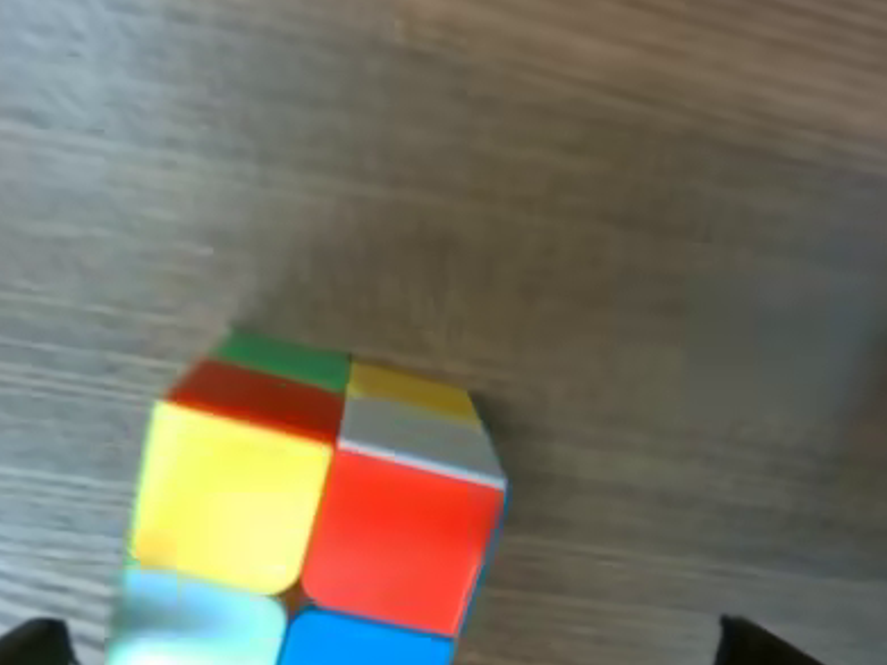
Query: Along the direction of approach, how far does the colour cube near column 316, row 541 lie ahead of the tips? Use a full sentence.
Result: The forward distance from the fingertips along the tool axis to the colour cube near column 316, row 541 is 1.0cm.
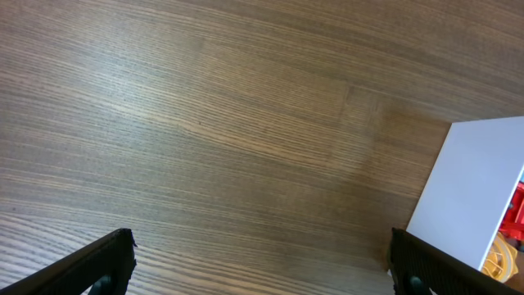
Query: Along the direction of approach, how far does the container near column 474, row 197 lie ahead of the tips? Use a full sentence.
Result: The forward distance from the fingertips along the tool axis to the container near column 474, row 197 is 11.7cm.
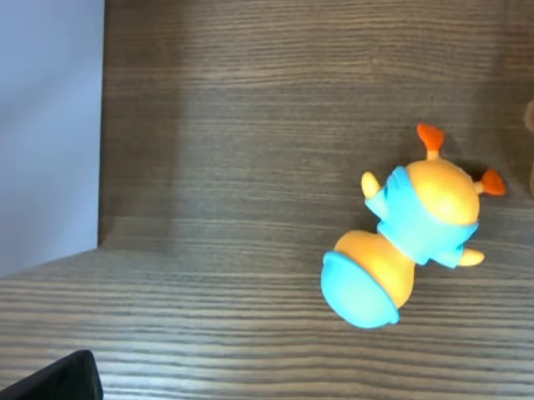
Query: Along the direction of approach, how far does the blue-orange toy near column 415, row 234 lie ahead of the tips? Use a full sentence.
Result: The forward distance from the fingertips along the tool axis to the blue-orange toy near column 415, row 234 is 13.5cm.
